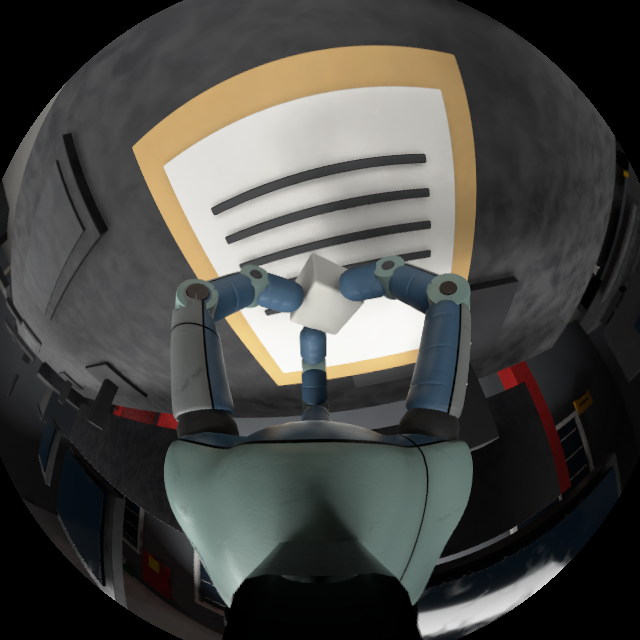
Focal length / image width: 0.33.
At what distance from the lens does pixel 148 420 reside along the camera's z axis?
4.416 ft

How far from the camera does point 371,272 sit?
0.319 ft

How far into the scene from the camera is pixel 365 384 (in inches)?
14.15

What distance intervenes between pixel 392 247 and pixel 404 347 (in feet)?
0.507

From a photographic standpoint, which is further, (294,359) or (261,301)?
(294,359)

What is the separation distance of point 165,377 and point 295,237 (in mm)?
467

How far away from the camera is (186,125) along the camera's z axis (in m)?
0.092

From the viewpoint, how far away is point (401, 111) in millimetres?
92

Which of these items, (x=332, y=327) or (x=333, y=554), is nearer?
(x=333, y=554)

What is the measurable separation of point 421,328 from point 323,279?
0.193 metres

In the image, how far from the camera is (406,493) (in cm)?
2.4

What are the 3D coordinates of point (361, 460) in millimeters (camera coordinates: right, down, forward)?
(6, 20, 25)

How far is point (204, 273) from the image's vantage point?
19.6 cm

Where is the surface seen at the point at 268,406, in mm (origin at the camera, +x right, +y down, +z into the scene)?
(-125, 210, 469)

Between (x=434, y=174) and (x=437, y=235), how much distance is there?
59 mm

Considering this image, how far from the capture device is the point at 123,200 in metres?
0.137

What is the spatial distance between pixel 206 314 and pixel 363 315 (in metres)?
0.190

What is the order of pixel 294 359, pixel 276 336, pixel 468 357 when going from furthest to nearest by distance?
pixel 294 359, pixel 276 336, pixel 468 357

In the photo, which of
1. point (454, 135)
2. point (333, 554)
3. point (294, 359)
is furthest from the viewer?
point (294, 359)

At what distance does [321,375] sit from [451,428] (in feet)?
0.335

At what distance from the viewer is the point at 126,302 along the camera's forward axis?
23.9 centimetres

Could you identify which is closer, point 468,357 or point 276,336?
point 468,357

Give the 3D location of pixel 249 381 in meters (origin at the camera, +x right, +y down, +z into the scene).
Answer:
(-0.139, 0.121, 0.384)
